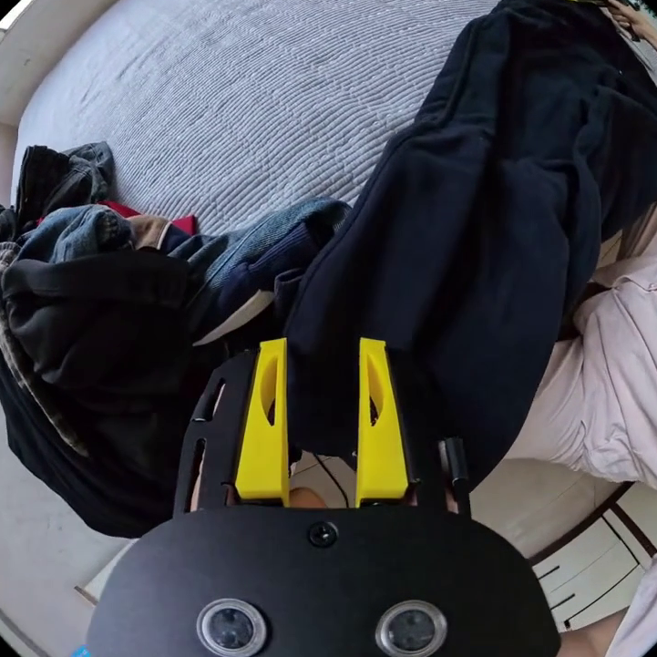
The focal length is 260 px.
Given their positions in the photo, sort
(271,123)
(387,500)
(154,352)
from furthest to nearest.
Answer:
1. (271,123)
2. (154,352)
3. (387,500)

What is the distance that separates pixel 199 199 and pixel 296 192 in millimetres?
142

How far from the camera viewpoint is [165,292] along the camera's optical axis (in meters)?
0.18

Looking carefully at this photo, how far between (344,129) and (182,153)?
246 millimetres

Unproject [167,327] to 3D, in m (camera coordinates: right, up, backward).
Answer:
(-0.137, 0.001, -0.193)

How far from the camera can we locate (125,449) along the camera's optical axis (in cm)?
21.6

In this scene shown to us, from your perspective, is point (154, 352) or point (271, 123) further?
point (271, 123)

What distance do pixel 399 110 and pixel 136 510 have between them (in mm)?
607

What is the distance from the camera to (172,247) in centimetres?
26.0

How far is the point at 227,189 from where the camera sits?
0.29 metres

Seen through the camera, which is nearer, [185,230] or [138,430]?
[138,430]

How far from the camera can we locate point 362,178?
26.3cm

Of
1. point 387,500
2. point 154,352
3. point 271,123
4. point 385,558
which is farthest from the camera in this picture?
point 271,123

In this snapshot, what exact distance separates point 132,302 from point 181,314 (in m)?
0.04

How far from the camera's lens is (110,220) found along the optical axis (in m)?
0.16

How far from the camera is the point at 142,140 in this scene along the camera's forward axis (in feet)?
1.02

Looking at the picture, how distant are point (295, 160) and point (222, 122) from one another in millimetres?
152

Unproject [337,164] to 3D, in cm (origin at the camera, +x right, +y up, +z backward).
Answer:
(1.1, 19.1, -26.5)

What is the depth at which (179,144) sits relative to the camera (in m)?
0.30

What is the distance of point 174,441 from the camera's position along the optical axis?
225mm

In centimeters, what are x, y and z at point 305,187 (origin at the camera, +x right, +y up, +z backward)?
(-2.6, 16.4, -27.2)

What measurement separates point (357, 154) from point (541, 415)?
40.5cm

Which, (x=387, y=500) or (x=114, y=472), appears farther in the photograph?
(x=114, y=472)
